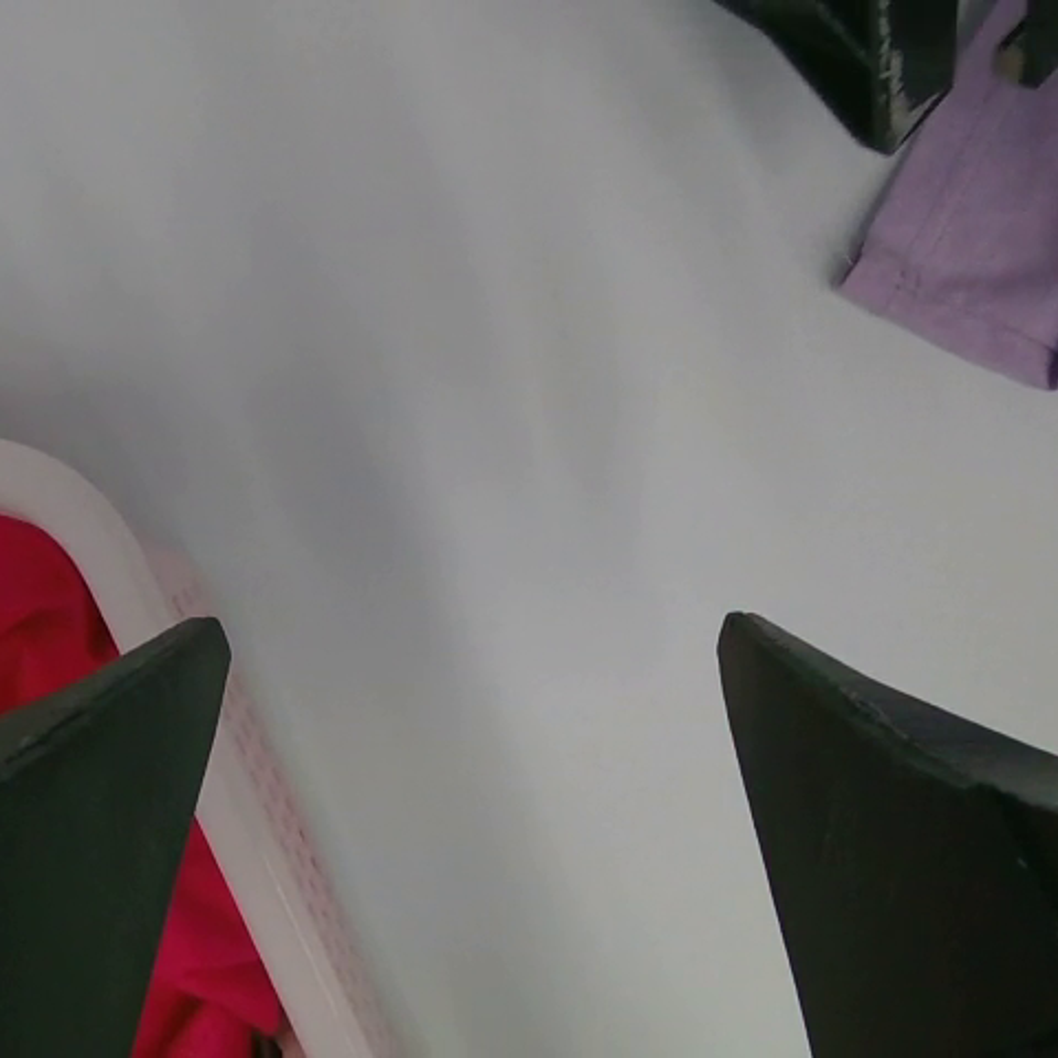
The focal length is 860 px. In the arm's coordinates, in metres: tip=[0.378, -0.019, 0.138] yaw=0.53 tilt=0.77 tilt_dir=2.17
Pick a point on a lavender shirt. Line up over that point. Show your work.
Lavender shirt: pixel (1045, 241)
Spot straight below the gripper: (504, 548)
Error right in the picture ≈ 0.158 m
Error up in the picture ≈ 0.089 m
Picture right, in the arm's axes = (cos(yaw), sin(yaw)) = (cos(0.53), sin(0.53)) = (0.863, 0.506)
Picture up, in the arm's axes = (-sin(yaw), cos(yaw)) = (-0.506, 0.863)
Move = error right × picture right + error up × picture up = 0.158 × (0.863, 0.506) + 0.089 × (-0.506, 0.863) = (0.091, 0.157) m
Target = tip + move = (0.378, -0.019) + (0.091, 0.157) = (0.469, 0.138) m
Length of the move = √(0.091² + 0.157²) = 0.181 m
Lined up to begin with (within 0.02 m)? 0.181 ≥ 0.02, so no
